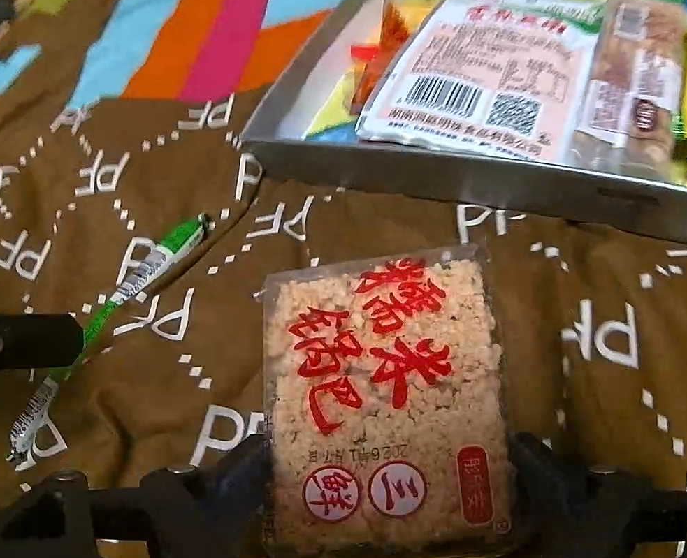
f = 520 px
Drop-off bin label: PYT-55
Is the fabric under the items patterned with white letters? Yes, it is
does point (397,518) exceed 200 millimeters in distance from the camera
(yes/no) No.
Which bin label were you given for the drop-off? The drop-off bin label is PYT-55.
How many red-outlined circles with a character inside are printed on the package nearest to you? Two
distance camera the metal tray at pixel (455,175) 201 millimeters.
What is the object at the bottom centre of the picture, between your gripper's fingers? A packaged puffed rice snack
